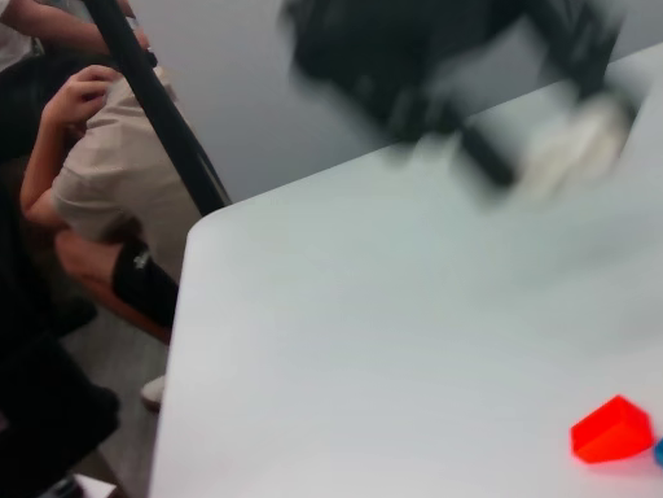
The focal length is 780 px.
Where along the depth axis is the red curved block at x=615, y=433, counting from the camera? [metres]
I'd estimate 0.348 m.
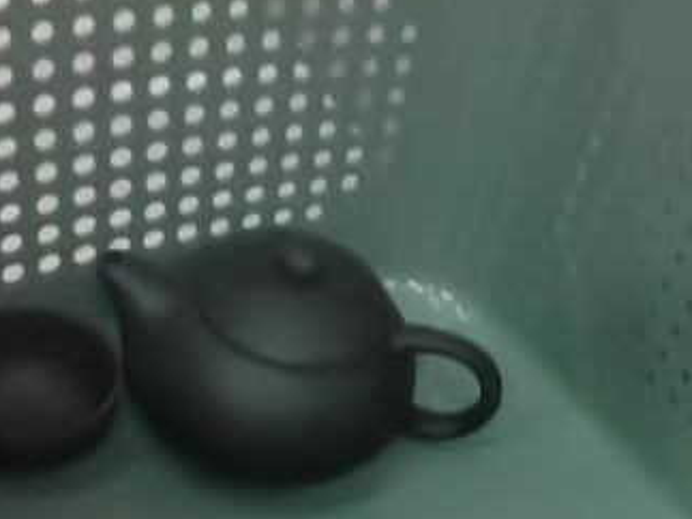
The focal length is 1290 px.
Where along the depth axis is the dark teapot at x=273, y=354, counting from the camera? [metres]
I'd estimate 0.346 m.
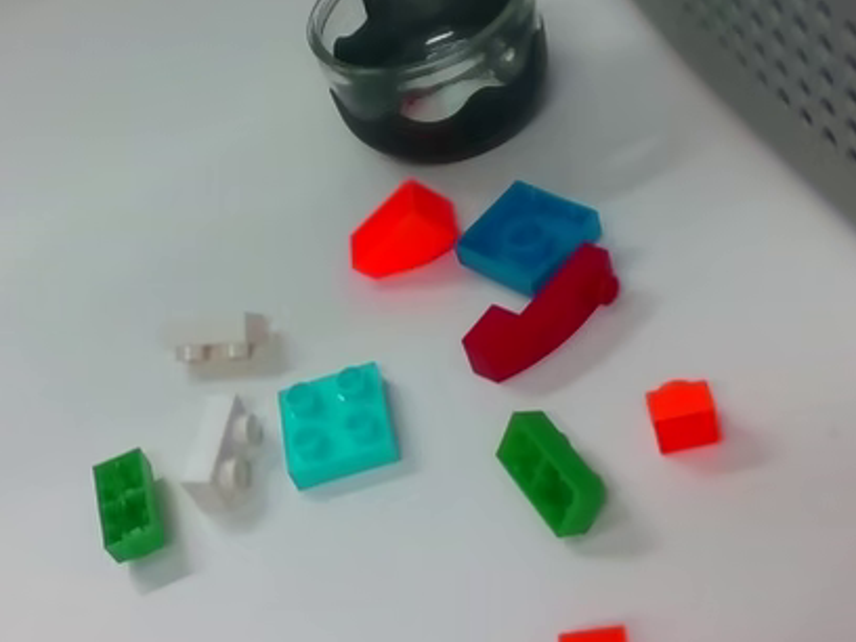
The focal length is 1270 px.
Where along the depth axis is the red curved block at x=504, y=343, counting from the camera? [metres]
I'd estimate 0.365 m.
